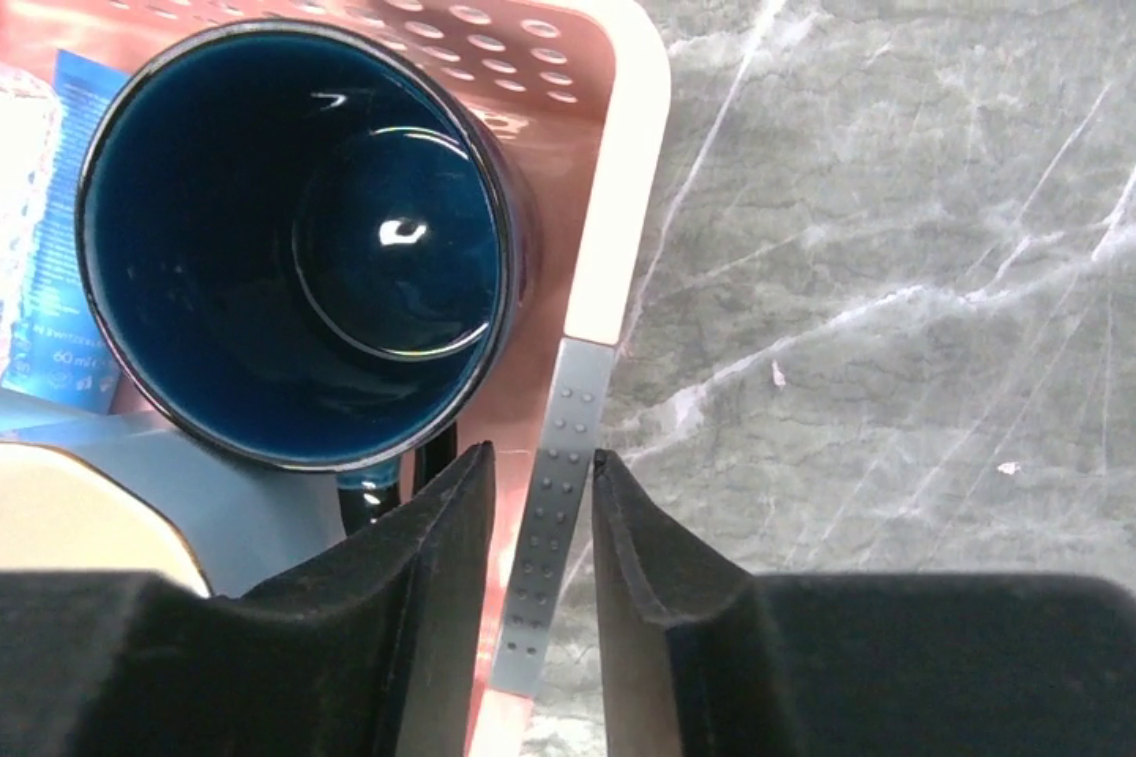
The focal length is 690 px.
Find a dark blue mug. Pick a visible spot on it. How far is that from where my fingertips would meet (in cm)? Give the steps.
Where the fingertips would meet: pixel (539, 461), depth: about 14.9 cm
Dark blue mug: pixel (305, 213), depth: about 20.2 cm
Forward = object depth - fingertip depth = 20.2 - 14.9 = 5.3 cm
Right of the fingertips: about -7.1 cm
Down from the fingertips: about -6.6 cm
Distance = sqrt(forward^2 + right^2 + down^2) = sqrt(5.3^2 + (-7.1)^2 + (-6.6)^2) = 11.0 cm
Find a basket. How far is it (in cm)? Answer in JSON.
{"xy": [551, 63], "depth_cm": 15.7}
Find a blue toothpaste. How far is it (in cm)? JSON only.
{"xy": [63, 369], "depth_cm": 20.9}
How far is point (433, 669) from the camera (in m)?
0.085
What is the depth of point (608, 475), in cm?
12.2
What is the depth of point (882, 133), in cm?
20.2
